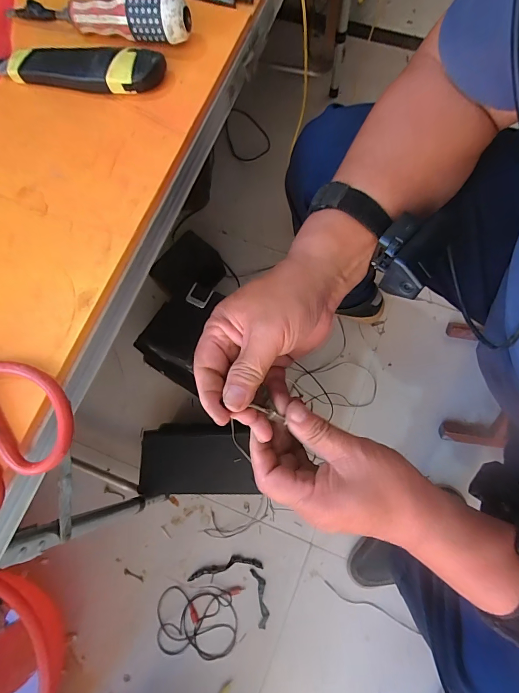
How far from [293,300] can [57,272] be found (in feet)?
0.630

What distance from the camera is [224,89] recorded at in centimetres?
34.3

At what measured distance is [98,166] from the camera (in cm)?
30.8

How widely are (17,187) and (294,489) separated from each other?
0.337 meters

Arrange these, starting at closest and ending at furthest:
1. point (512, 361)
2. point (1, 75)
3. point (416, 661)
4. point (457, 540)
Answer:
point (457, 540) → point (512, 361) → point (1, 75) → point (416, 661)

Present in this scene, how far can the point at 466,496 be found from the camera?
65.4cm

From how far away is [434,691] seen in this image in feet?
1.892

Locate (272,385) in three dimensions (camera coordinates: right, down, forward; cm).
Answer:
(1.2, 3.3, 27.2)

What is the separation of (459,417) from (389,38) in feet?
3.425

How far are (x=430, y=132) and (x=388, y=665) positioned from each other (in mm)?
846

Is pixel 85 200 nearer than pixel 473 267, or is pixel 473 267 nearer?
pixel 85 200

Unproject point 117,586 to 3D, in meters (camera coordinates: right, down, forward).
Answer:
(-0.285, 0.491, 0.679)

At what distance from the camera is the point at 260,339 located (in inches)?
9.22

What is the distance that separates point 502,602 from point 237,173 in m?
0.927

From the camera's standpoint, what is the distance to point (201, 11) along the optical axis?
34.6cm

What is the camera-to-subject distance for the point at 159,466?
0.624 metres

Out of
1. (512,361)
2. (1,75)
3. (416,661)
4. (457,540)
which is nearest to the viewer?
(457,540)

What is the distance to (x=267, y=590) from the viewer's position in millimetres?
657

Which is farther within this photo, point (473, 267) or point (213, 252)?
point (213, 252)

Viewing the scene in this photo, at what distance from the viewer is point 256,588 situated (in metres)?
0.658

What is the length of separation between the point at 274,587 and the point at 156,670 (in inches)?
10.61

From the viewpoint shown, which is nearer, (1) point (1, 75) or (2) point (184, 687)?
(1) point (1, 75)

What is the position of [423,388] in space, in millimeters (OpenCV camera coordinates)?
(372, 97, 747)
